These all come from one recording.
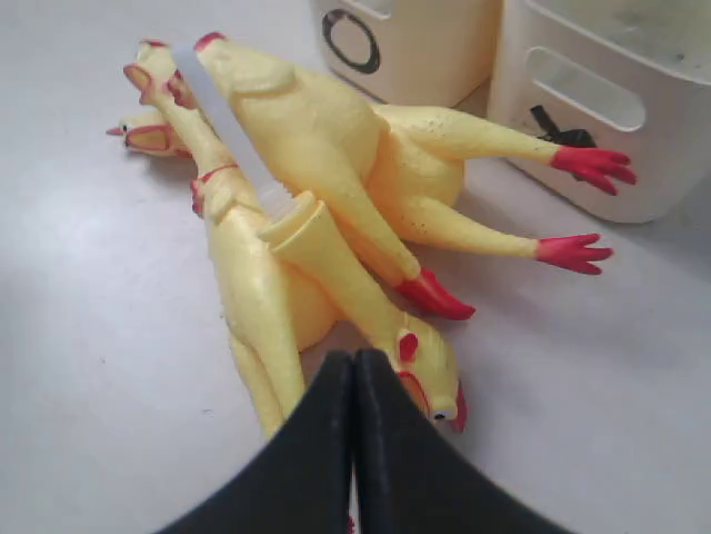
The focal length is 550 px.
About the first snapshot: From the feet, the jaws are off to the left as seen in the photo.
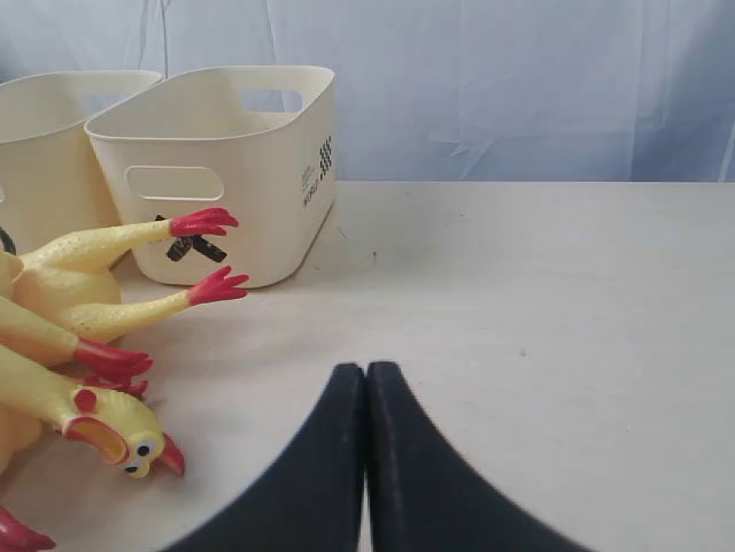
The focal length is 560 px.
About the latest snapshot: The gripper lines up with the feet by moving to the left.
